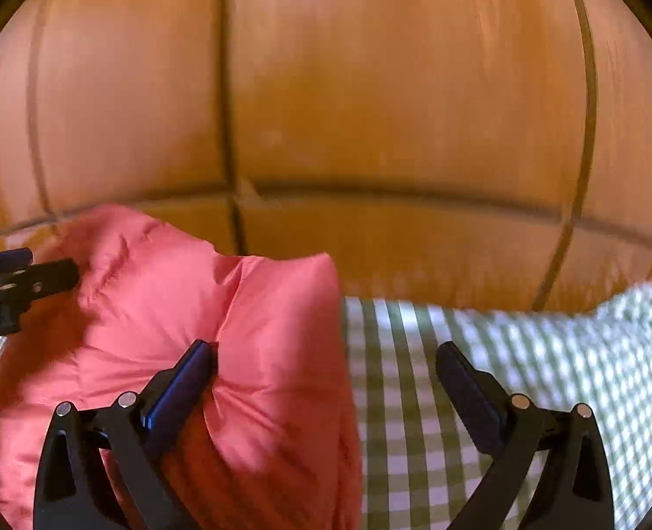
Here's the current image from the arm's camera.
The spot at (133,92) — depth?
around 185 millimetres
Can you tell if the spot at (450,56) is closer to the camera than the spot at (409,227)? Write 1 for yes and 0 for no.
1
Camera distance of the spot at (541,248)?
around 252 millimetres
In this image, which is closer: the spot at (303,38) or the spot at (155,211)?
the spot at (303,38)
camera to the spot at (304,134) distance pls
around 214 millimetres
